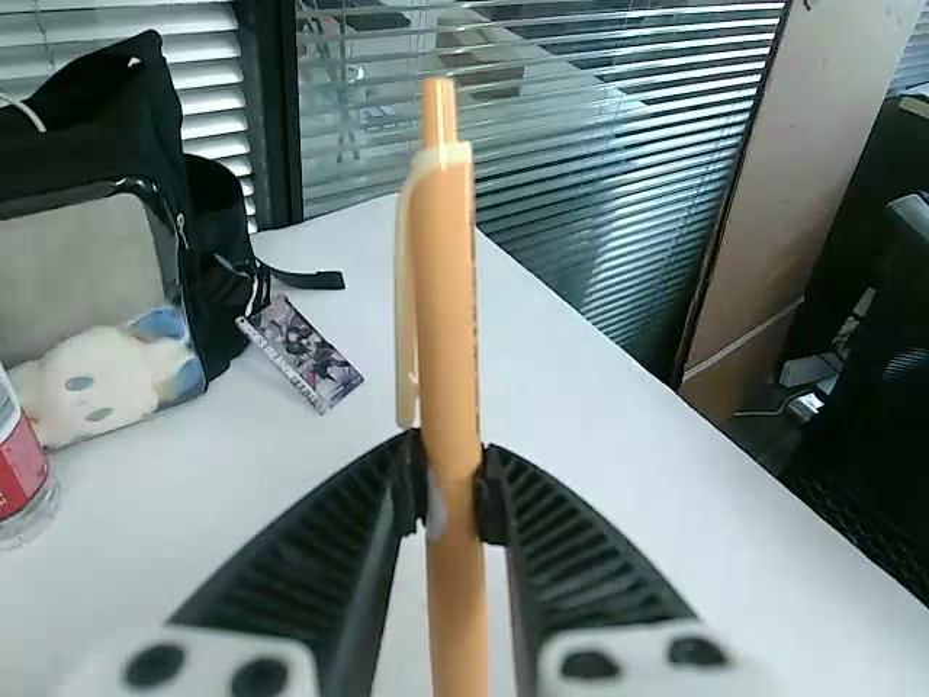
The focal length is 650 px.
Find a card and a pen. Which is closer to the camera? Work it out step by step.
Card: at (298, 356), depth ~ 51.9 cm
Pen: at (443, 291), depth ~ 12.5 cm
Comparison: 12.5 < 51.9
Closer to the camera: pen
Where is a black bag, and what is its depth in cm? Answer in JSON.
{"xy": [116, 218], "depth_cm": 39.2}
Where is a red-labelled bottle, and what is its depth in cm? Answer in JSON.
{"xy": [18, 479], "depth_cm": 37.8}
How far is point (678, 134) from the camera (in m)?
0.979
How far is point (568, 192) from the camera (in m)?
0.928
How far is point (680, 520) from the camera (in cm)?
47.5
